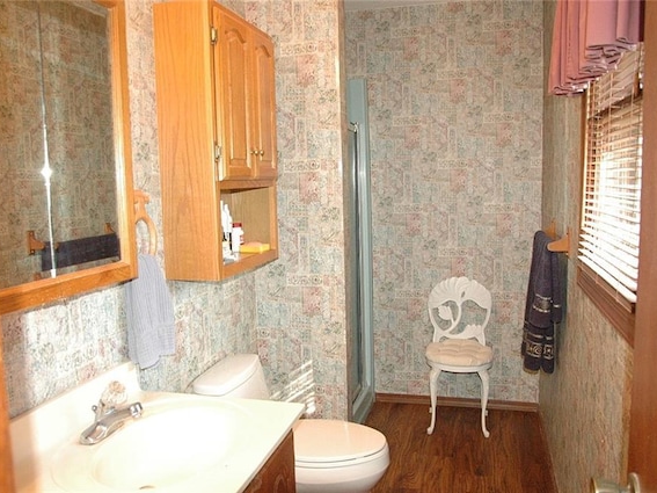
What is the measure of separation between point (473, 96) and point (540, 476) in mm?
2253

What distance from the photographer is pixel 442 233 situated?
13.2 feet

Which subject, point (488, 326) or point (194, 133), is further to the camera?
point (488, 326)

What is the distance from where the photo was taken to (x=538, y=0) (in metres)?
3.78

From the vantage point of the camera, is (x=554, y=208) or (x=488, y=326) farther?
(x=488, y=326)

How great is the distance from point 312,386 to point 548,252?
1.28m

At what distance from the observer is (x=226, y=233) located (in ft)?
7.92

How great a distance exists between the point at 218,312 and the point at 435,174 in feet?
6.53

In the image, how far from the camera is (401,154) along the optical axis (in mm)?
4044

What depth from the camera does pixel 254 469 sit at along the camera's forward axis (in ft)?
4.82

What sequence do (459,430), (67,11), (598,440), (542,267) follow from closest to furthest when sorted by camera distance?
(67,11) → (598,440) → (542,267) → (459,430)

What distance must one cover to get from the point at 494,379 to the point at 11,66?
3.49 meters

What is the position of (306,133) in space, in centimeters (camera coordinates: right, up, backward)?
(-10, 51, -280)

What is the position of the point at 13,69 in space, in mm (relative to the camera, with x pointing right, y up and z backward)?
(-720, 405, -1388)

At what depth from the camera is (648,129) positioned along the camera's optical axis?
806 mm

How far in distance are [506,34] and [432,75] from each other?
505mm

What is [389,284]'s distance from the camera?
4161 mm

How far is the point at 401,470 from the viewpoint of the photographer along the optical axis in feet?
10.7

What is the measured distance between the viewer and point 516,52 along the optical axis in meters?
3.81

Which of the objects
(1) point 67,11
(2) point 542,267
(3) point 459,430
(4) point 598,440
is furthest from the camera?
(3) point 459,430

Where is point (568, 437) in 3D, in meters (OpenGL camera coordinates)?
(1.01, -0.81, -2.60)

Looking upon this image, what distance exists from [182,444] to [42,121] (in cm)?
98

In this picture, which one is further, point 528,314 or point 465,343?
point 465,343
